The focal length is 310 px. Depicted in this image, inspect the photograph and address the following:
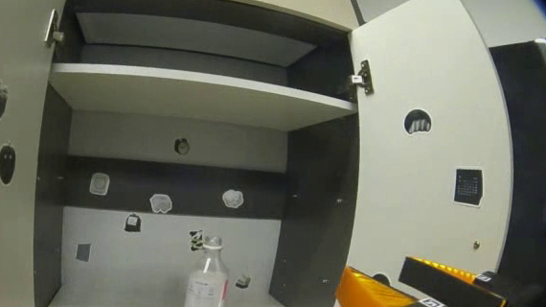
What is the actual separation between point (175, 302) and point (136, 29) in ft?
2.09

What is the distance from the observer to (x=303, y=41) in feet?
1.90

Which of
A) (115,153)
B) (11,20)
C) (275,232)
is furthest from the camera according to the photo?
(275,232)

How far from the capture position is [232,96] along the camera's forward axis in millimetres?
476

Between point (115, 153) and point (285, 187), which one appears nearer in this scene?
point (115, 153)

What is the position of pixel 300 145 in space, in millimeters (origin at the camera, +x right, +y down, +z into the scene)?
(61, -21, 679)

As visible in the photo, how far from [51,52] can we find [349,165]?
0.48 m

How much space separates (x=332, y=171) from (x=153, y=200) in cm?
35.9

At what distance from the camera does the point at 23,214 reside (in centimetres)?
23.3

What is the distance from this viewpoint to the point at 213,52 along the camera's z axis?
0.65m

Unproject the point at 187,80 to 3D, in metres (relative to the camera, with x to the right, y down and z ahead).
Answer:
(-0.110, -0.115, 0.399)

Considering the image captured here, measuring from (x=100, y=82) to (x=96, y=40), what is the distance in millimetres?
259

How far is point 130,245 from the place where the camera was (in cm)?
54.7

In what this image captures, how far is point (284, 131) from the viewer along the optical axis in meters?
0.73

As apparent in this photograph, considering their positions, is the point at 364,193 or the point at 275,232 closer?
the point at 364,193

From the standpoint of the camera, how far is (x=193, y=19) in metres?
0.50

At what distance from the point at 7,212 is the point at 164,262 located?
17.03 inches

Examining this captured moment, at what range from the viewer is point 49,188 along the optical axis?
382 mm

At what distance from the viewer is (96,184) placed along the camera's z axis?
1.739 feet

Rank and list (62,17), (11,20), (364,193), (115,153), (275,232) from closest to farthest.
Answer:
(11,20), (62,17), (364,193), (115,153), (275,232)

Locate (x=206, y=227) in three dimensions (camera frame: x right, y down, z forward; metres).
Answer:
(-0.136, 0.178, 0.622)

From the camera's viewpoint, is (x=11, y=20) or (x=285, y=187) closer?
(x=11, y=20)

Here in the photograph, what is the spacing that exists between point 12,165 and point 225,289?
342 millimetres
